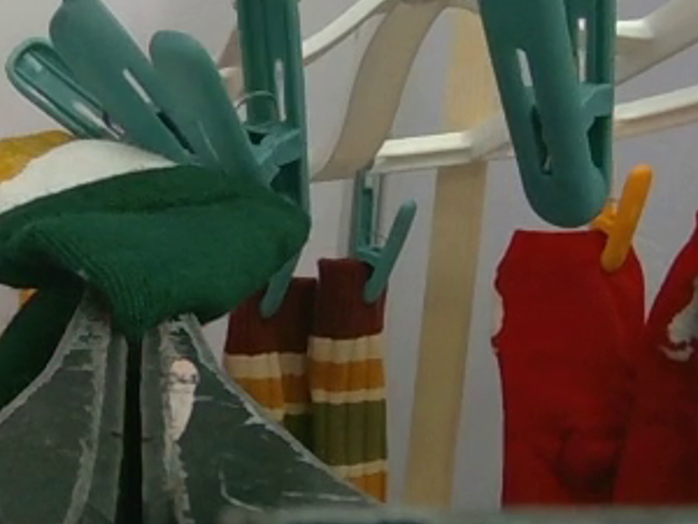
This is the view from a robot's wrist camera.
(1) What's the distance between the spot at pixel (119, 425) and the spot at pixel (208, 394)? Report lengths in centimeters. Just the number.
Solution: 1.0
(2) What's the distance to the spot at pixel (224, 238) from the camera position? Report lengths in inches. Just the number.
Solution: 6.2
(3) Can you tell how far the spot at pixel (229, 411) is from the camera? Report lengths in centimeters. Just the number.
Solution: 9.8
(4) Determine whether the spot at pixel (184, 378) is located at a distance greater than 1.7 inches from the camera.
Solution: Yes
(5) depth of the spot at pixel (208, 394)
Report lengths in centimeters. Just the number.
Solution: 10.2
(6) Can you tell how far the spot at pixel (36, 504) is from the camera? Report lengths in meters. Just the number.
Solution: 0.073
